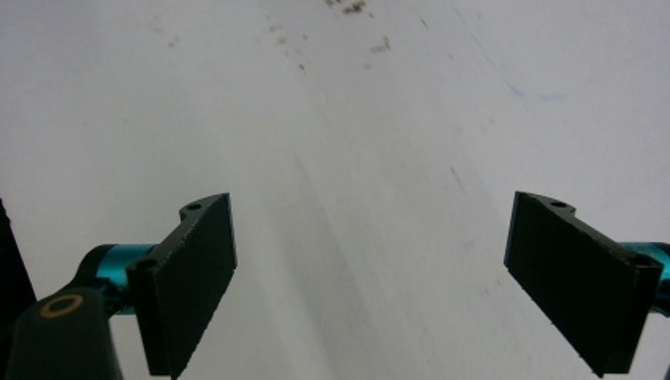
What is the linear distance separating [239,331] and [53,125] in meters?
0.16

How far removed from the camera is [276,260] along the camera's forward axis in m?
0.19

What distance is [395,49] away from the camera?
0.22 m

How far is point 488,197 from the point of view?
8.04 inches

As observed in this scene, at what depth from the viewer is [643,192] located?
21.0cm

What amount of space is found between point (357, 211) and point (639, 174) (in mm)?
177

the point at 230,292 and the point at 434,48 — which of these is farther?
the point at 434,48

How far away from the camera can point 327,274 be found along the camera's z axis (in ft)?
0.62

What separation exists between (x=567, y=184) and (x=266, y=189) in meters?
0.18

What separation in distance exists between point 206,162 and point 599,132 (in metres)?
0.24

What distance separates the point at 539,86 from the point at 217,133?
205 mm

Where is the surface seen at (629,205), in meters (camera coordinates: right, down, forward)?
(0.179, 0.009, 0.208)

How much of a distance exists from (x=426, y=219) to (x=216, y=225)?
0.451ft

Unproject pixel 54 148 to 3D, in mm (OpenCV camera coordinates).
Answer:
(-162, -24, 196)

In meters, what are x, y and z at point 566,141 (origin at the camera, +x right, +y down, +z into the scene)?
(0.145, -0.030, 0.215)

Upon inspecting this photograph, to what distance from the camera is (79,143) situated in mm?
198

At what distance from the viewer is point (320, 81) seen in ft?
0.70

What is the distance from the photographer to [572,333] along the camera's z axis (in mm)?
77

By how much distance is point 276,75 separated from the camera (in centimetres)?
21.4

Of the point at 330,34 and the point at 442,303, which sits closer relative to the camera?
the point at 442,303
